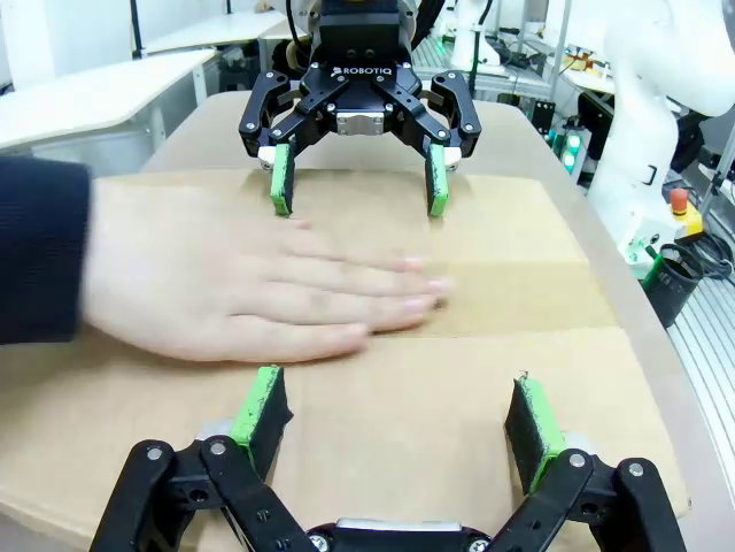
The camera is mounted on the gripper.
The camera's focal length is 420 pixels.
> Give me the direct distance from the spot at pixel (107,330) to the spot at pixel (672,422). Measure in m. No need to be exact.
Straight line: 0.37 m.
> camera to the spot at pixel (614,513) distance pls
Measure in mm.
Around 80 mm.
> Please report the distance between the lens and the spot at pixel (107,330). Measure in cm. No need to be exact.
Somewhere near 14 cm.
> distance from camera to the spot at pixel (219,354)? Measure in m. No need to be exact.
Close to 0.16 m.
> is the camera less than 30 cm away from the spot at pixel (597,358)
Yes
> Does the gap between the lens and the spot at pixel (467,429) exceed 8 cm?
Yes
